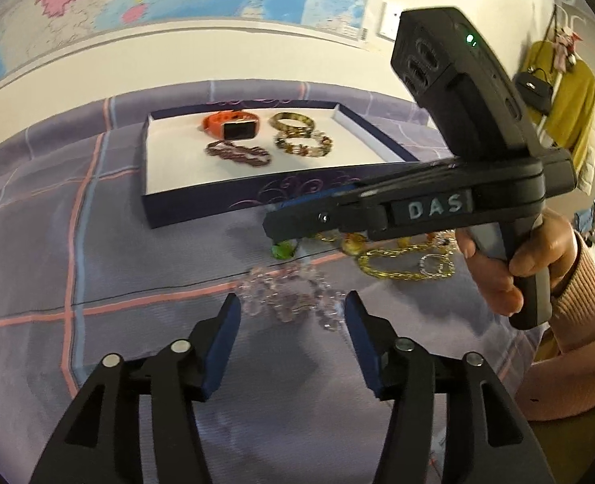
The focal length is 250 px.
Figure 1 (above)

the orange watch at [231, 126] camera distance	25 cm
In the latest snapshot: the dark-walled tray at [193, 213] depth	18 cm
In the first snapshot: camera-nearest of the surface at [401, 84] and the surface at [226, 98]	the surface at [226, 98]
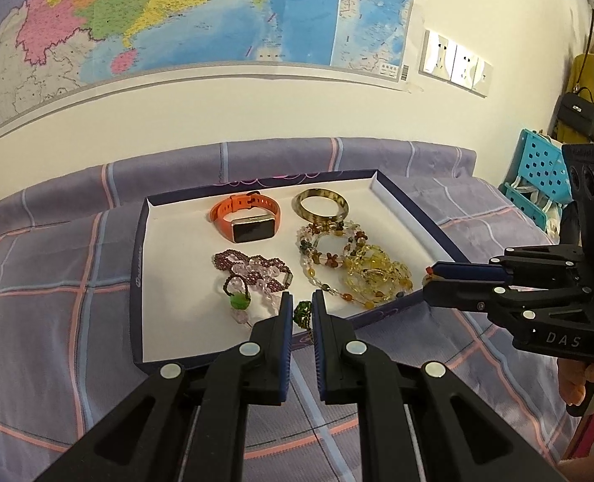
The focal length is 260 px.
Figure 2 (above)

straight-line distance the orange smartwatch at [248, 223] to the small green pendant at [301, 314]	13 cm
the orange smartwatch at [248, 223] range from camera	23 cm
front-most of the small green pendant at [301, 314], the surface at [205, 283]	the small green pendant at [301, 314]
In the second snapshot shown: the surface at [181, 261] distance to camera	22 cm
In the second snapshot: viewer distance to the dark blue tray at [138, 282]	17 cm
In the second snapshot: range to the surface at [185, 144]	31 cm
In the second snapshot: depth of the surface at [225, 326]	18 cm
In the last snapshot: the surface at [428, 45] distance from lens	30 cm
